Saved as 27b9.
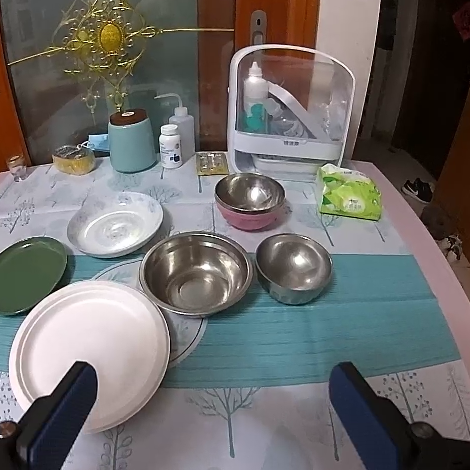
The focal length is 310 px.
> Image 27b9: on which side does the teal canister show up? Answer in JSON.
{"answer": "left"}
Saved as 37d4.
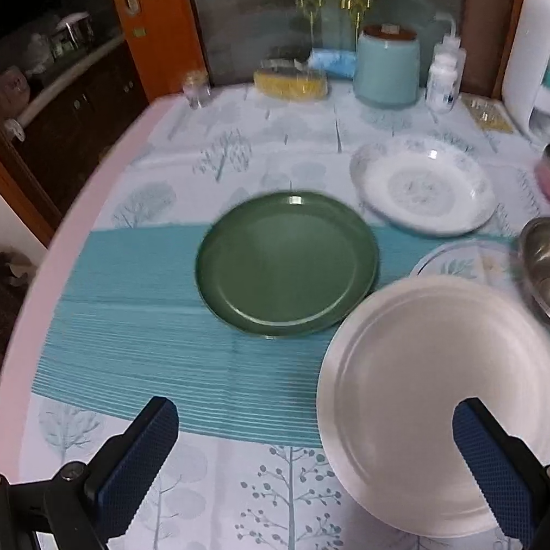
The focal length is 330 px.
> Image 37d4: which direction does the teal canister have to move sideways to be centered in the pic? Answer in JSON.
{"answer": "left"}
